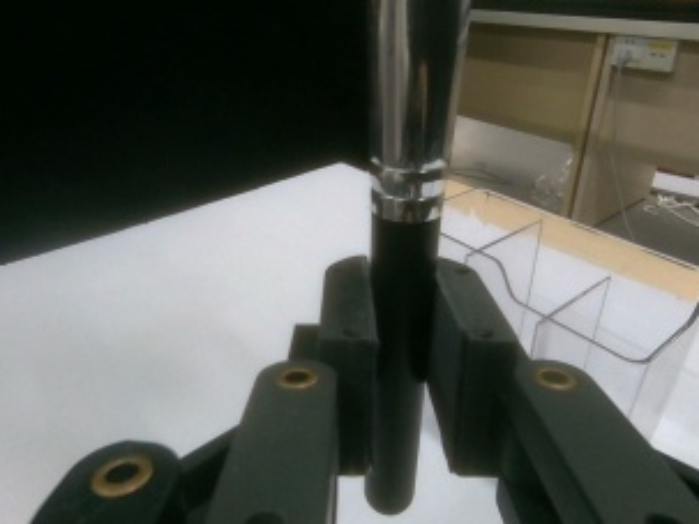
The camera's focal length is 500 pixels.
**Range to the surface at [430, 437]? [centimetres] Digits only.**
26.4

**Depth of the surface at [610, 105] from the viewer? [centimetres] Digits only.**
152.9

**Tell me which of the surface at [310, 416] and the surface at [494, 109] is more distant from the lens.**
surface at [494, 109]

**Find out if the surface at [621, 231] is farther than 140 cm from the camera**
Yes

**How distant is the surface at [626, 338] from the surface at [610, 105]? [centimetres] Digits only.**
153.5

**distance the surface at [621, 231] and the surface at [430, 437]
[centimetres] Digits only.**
183.8

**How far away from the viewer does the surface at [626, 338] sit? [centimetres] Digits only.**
24.5

